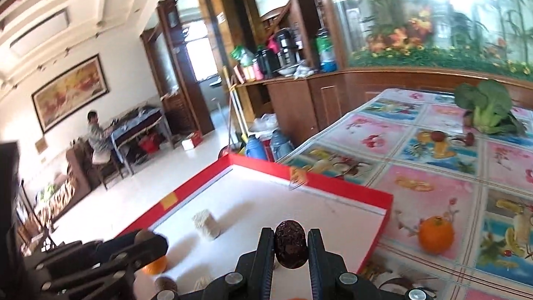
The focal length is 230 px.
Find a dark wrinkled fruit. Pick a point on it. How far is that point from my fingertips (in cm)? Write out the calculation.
Where the fingertips would meet: pixel (292, 238), depth ~ 12.9 cm
Dark wrinkled fruit: pixel (292, 253), depth ~ 11.0 cm
Forward = object depth - fingertip depth = 11.0 - 12.9 = -1.9 cm
Right of the fingertips ~ 0.0 cm
Down from the fingertips ~ 0.2 cm
Distance = sqrt(forward**2 + right**2 + down**2) = sqrt((-1.9)**2 + 0.0**2 + 0.2**2) = 1.9 cm
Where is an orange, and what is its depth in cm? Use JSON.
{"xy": [435, 231], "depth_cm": 16.0}
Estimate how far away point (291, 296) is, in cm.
16.6
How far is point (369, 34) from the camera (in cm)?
113.5
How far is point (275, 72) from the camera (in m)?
1.545
